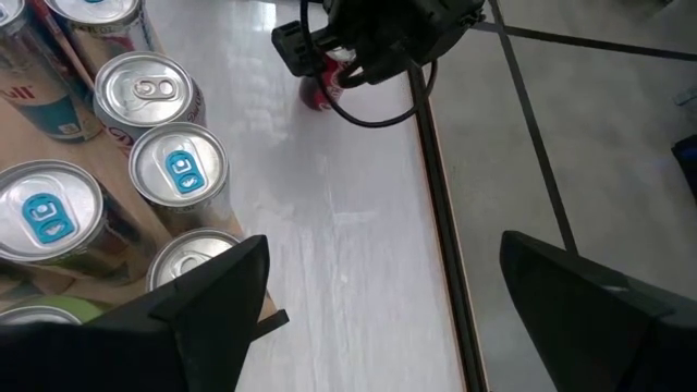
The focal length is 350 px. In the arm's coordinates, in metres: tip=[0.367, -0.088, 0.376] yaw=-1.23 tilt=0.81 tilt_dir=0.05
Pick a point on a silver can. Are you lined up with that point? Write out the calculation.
Silver can: pixel (178, 162)
Spot straight below the gripper: (274, 320)
Gap right in the picture ≈ -0.083 m
Gap up in the picture ≈ 0.069 m
Picture right, in the arm's axes = (cos(yaw), sin(yaw)) = (cos(-1.23), sin(-1.23)) = (0.334, -0.942)
Picture up, in the arm's axes = (-sin(yaw), cos(yaw)) = (0.942, 0.334)
Move = gap right × picture right + gap up × picture up = -0.083 × (0.334, -0.942) + 0.069 × (0.942, 0.334) = (0.037, 0.101) m
Target = tip + move = (0.367, -0.088) + (0.037, 0.101) = (0.404, 0.013) m
Distance to move = √(0.037² + 0.101²) = 0.108 m
Lined up (within 0.02 m)? 0.108 ≥ 0.02, so no
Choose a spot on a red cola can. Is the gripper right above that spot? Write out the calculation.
Red cola can: pixel (340, 58)
Spot straight below the gripper: (274, 320)
Gap right in the picture ≈ 0.037 m
Gap up in the picture ≈ 0.268 m
Picture right, in the arm's axes = (cos(yaw), sin(yaw)) = (cos(-1.23), sin(-1.23)) = (0.334, -0.942)
Picture up, in the arm's axes = (-sin(yaw), cos(yaw)) = (0.942, 0.334)
Move = gap right × picture right + gap up × picture up = 0.037 × (0.334, -0.942) + 0.268 × (0.942, 0.334) = (0.265, 0.055) m
Target = tip + move = (0.367, -0.088) + (0.265, 0.055) = (0.632, -0.033) m
Distance to move = √(0.265² + 0.055²) = 0.271 m
Lined up (within 0.02 m)? 0.271 ≥ 0.02, so no
